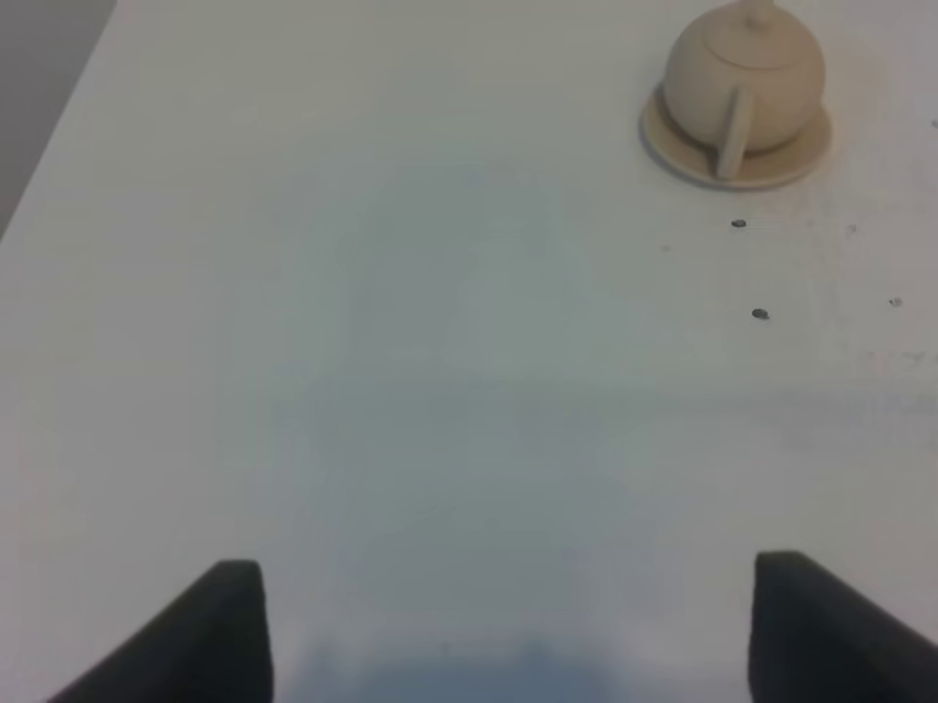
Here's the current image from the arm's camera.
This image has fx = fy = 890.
pre-approach end effector alignment for the round light tan ceramic teapot: 13.5 cm right and 2.9 cm up.
forward fingertip travel left to the round light tan ceramic teapot: 37.6 cm.
